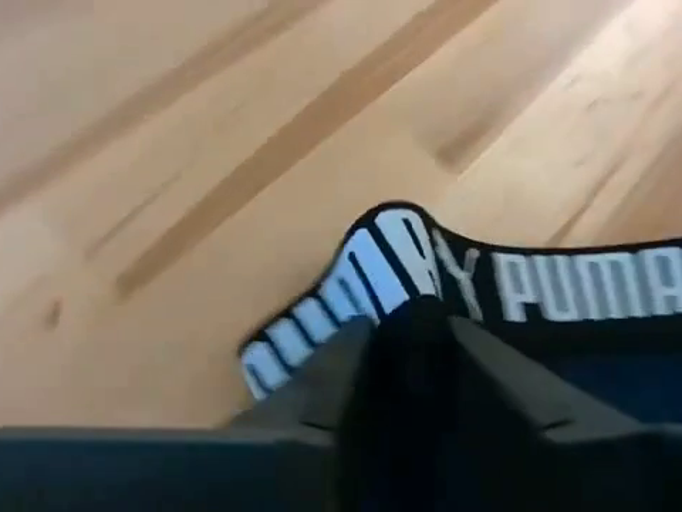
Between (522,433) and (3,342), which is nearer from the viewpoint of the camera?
(522,433)

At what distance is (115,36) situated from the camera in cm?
15.9

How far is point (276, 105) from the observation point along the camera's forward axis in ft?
0.53

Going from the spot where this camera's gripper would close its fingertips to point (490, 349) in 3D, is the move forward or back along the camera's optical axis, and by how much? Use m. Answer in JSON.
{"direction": "back", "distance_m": 0.024}

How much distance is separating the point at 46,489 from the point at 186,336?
9.9 centimetres

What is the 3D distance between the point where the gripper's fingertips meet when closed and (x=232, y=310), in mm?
57

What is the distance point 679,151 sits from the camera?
0.19 meters

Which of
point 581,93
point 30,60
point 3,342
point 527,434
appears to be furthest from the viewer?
point 581,93

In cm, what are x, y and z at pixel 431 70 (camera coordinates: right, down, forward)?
(3.6, -7.4, 18.1)

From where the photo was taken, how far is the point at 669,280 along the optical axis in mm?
150

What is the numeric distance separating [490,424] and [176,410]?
8.8 cm

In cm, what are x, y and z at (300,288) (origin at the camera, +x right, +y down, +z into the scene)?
(-1.2, 1.0, 14.4)

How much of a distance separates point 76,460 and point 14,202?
129mm

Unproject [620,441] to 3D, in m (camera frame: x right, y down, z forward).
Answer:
(0.028, 0.018, 0.044)

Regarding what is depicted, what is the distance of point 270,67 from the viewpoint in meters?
0.17

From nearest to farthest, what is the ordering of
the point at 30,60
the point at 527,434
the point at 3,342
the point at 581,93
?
the point at 527,434 < the point at 3,342 < the point at 30,60 < the point at 581,93

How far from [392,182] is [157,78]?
86 millimetres

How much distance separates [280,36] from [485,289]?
11.8 cm

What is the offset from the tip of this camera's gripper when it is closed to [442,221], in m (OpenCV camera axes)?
(0.019, -0.032, 0.052)

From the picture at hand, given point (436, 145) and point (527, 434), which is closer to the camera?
point (527, 434)

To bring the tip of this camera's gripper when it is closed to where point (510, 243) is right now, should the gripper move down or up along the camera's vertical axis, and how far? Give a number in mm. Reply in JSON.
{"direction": "up", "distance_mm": 24}

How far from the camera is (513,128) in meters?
0.18

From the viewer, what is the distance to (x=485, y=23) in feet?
0.64

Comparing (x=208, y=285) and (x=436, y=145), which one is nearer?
(x=208, y=285)

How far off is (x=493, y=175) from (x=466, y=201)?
0.67 inches

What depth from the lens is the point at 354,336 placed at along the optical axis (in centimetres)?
9.0

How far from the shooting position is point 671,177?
0.19m
